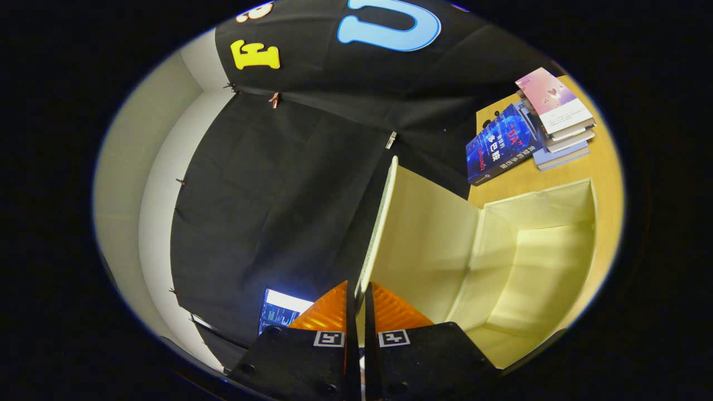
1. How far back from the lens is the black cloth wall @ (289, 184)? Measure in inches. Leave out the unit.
35.3
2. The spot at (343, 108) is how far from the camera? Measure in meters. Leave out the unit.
0.894
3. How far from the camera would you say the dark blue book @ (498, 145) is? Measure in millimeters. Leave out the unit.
370
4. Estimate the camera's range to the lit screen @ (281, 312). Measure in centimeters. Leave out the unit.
60.6
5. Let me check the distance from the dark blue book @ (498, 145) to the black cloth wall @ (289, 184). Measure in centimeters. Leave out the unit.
92.0
